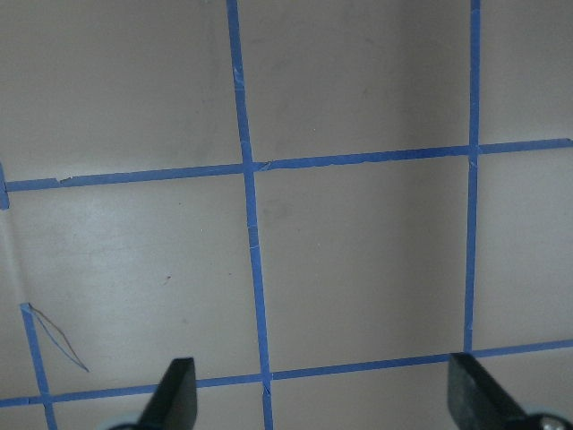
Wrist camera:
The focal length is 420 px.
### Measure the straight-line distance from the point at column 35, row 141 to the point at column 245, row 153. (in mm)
205 mm.

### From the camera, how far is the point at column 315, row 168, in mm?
431 mm.

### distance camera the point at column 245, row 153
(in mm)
422 mm.

